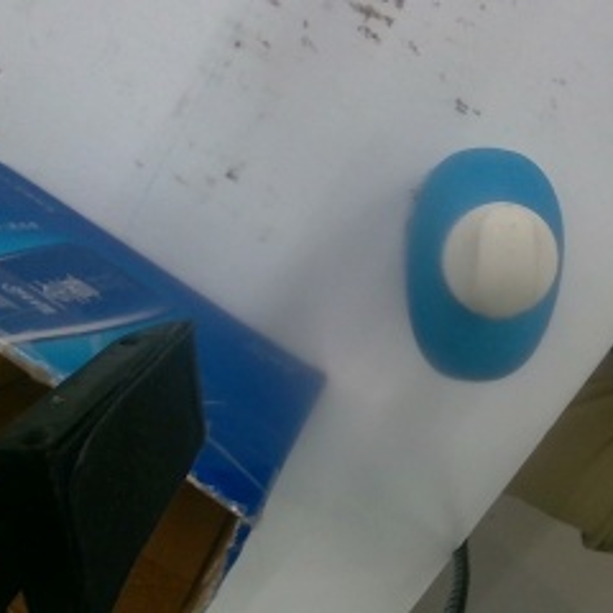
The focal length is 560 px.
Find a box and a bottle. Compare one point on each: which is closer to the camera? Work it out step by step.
Box: pixel (34, 300), depth: about 22.4 cm
Bottle: pixel (489, 279), depth: about 15.3 cm
Compare the depths: 15.3 < 22.4
Answer: bottle
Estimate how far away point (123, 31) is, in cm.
32.9
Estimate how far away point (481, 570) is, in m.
1.11
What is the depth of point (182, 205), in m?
0.34
